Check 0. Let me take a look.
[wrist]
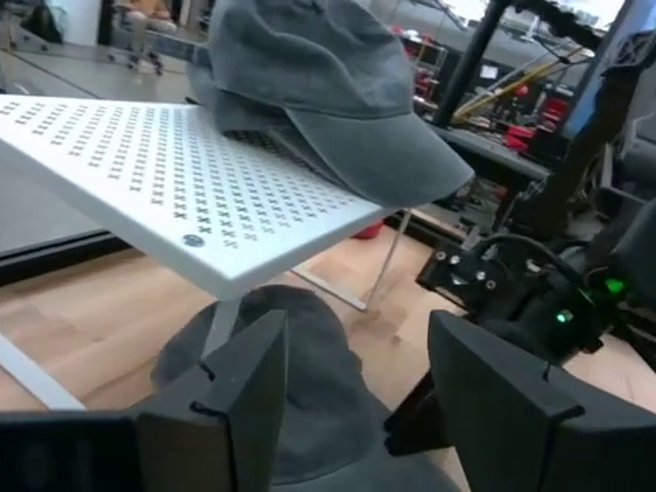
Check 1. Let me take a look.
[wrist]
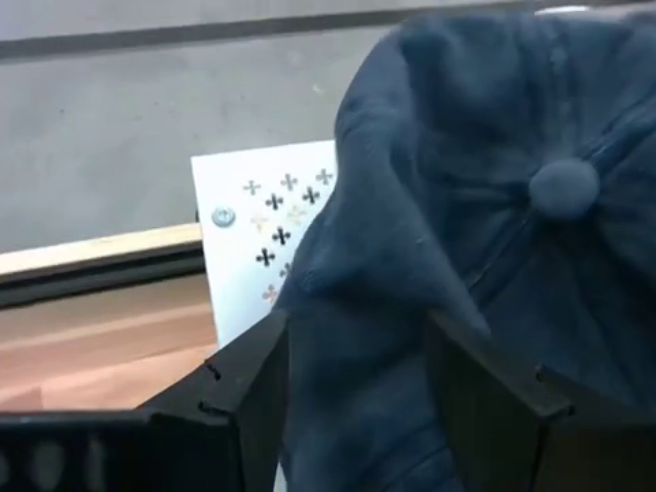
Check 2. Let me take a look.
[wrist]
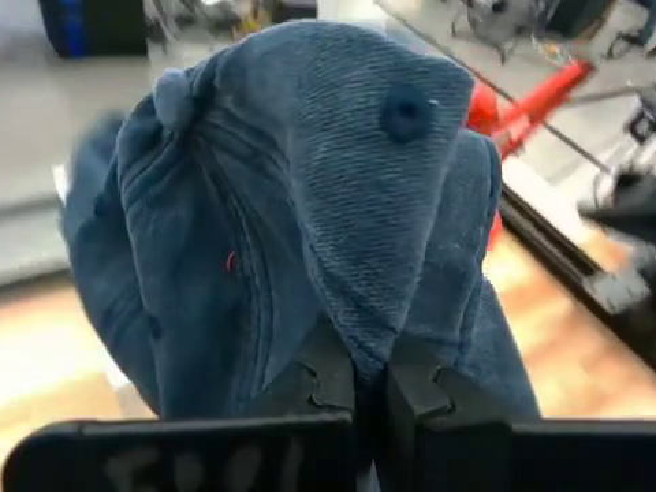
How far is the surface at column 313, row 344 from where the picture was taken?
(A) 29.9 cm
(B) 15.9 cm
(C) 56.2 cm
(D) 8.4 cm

(D) 8.4 cm

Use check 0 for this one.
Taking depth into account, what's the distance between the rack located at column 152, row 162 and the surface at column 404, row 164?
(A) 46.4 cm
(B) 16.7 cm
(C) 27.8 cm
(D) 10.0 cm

(B) 16.7 cm

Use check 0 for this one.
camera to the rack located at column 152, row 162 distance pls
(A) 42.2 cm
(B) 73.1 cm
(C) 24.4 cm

(C) 24.4 cm

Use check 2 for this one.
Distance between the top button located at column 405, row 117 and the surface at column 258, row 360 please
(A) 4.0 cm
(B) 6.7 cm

(B) 6.7 cm

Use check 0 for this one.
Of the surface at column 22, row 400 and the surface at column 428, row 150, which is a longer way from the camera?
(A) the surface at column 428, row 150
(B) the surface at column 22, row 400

(A) the surface at column 428, row 150

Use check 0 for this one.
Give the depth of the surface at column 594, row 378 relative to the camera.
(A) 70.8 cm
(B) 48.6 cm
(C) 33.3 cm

(B) 48.6 cm

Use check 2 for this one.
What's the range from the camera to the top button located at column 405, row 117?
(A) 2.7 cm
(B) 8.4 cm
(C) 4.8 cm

(B) 8.4 cm

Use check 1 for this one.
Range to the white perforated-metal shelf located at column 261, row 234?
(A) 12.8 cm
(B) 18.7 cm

(B) 18.7 cm

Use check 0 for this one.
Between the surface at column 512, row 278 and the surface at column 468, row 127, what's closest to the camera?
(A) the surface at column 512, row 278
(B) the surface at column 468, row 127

(A) the surface at column 512, row 278

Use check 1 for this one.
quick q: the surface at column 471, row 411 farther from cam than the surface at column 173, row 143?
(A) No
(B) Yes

(A) No

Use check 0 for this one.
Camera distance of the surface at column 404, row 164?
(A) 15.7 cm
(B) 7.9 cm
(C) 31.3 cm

(C) 31.3 cm

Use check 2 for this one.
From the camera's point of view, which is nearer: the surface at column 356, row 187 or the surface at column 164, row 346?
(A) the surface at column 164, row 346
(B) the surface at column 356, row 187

(B) the surface at column 356, row 187

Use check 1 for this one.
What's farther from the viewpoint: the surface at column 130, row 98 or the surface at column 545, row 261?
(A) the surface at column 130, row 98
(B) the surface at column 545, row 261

(A) the surface at column 130, row 98

